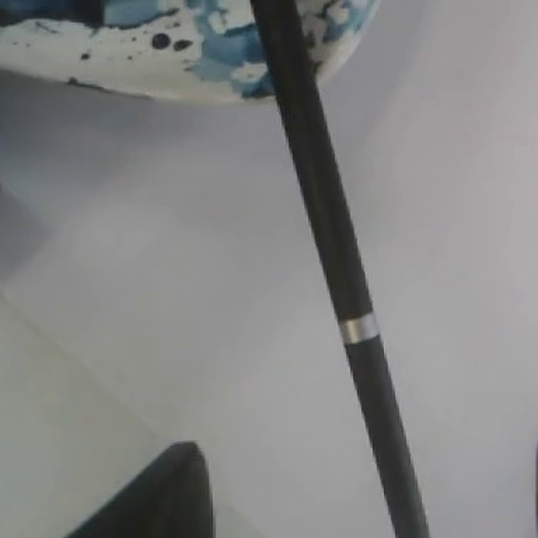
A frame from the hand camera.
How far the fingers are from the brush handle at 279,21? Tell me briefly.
approx 11.5 centimeters
